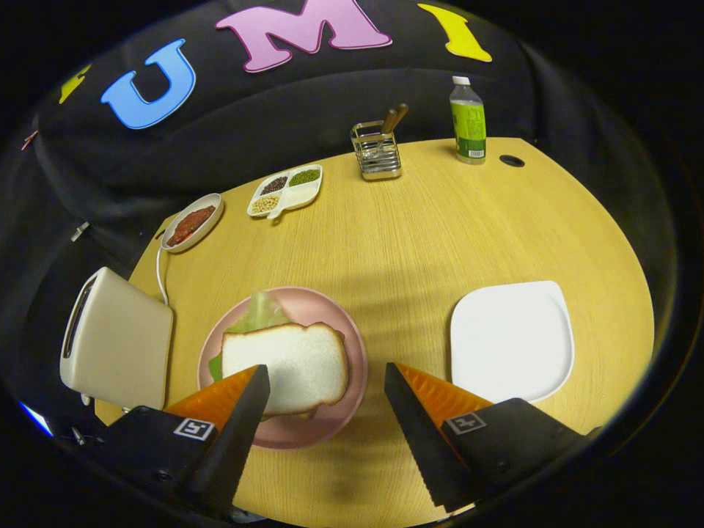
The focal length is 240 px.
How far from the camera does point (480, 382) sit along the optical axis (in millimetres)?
166

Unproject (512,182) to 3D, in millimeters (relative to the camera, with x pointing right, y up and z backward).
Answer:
(302, 173, -348)

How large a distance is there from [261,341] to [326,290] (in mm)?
104

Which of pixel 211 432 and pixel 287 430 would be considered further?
pixel 287 430

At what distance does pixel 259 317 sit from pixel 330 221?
0.695 ft

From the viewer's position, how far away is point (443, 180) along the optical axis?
1.301 feet

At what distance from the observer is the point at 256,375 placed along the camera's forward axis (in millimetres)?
126

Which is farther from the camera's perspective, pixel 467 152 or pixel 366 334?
pixel 467 152

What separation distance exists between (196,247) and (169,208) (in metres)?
0.41

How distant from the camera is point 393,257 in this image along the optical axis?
300 mm

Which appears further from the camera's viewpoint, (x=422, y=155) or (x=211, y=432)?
(x=422, y=155)

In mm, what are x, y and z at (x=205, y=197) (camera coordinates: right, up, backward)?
(-402, 220, -560)

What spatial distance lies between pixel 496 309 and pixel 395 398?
15.9 centimetres

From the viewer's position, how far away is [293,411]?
17.6 centimetres

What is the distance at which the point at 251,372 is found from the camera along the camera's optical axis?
0.414 ft

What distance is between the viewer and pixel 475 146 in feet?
1.20

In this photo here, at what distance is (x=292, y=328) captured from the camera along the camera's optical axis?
0.786 feet
